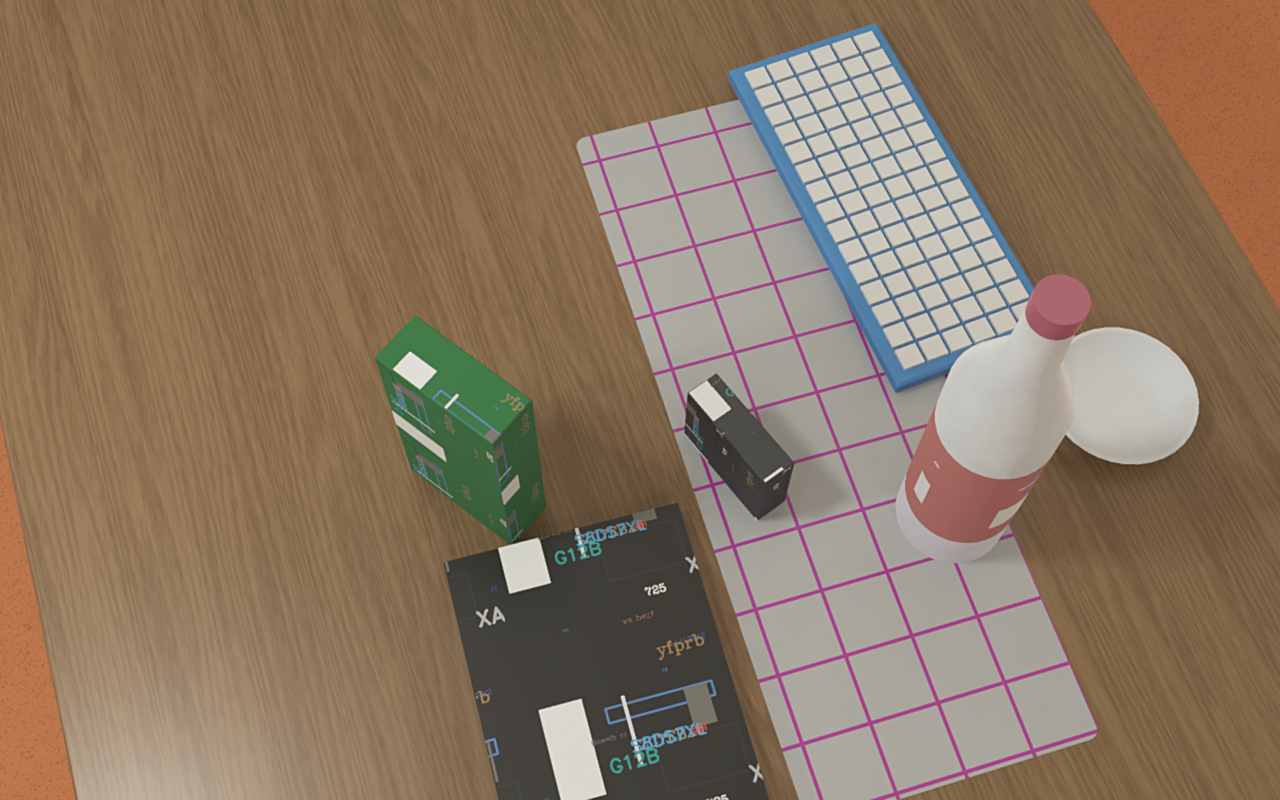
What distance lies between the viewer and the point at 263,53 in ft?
4.015

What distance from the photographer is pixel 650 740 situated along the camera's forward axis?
971 millimetres

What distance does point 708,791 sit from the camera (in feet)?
3.142

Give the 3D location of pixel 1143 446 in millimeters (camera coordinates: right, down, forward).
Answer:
(356, 33, 1073)

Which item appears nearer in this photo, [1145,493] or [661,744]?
[661,744]

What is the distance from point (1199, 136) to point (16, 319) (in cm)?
153.5

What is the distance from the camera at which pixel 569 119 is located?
119.8 centimetres

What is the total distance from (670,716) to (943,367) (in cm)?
32.2

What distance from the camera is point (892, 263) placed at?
3.687 ft

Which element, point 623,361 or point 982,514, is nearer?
point 982,514

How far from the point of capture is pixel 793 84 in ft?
3.915

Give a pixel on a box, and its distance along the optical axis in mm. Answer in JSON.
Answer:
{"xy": [737, 447], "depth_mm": 1002}

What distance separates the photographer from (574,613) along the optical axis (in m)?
1.007

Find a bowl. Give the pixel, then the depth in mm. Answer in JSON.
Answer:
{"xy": [1129, 396], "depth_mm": 1093}

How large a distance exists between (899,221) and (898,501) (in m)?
0.226

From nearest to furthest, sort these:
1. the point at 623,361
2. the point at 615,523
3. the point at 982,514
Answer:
the point at 982,514
the point at 615,523
the point at 623,361

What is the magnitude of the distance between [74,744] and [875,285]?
0.635 meters

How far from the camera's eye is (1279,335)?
1120 mm

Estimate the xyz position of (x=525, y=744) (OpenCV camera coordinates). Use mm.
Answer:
(-73, 220, 970)
